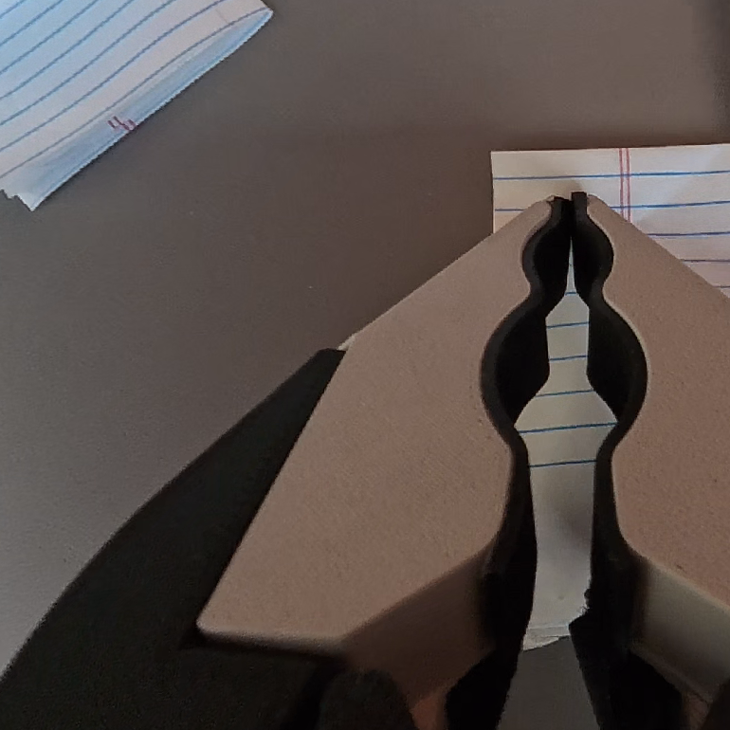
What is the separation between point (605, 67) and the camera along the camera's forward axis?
0.492ft

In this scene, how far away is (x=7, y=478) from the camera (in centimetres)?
17.0

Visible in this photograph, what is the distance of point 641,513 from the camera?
7.2 cm

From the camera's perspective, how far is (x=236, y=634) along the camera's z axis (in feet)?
0.24

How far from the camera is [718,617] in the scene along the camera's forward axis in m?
0.06

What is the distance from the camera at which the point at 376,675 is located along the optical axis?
0.07 metres

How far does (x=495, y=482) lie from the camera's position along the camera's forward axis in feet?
0.26

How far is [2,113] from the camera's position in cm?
17.9

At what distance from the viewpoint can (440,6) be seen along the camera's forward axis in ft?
0.53
